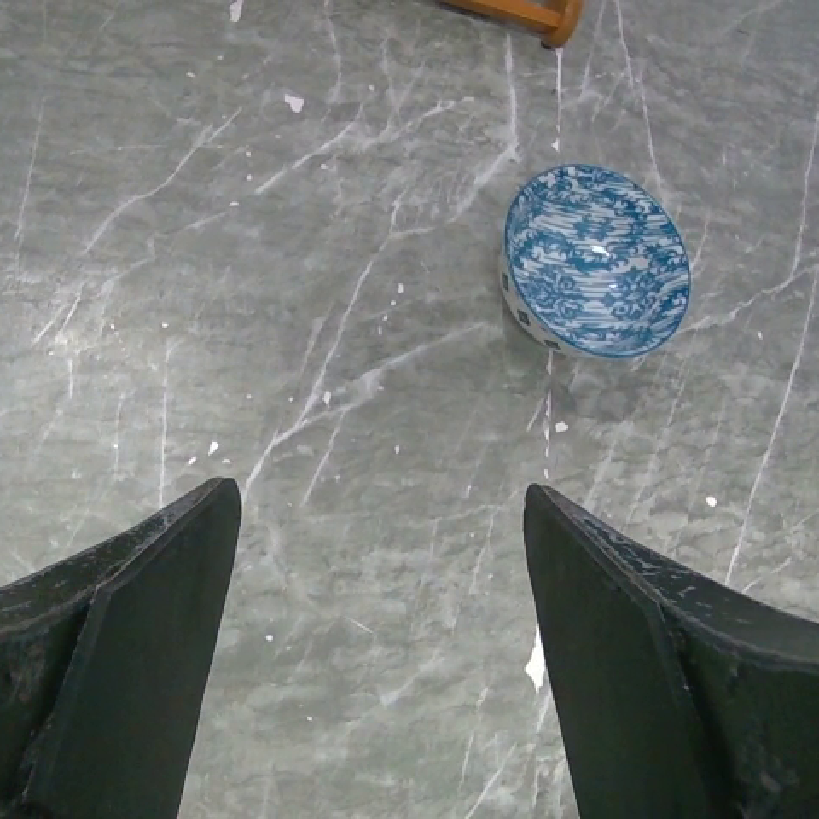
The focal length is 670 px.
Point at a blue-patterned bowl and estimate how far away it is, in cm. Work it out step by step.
Location: (598, 268)
Endpoints: (587, 351), (607, 171)
Span in the image = √((607 - 587)² + (351 - 171)²) = 181 px
Real span ≈ 10.6 cm
Depth = focal length × real span / span in the image = 670 × 10.6 / 181 = 39.2 cm
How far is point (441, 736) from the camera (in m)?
0.347
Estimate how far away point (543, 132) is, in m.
0.457
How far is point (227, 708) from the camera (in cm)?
32.4
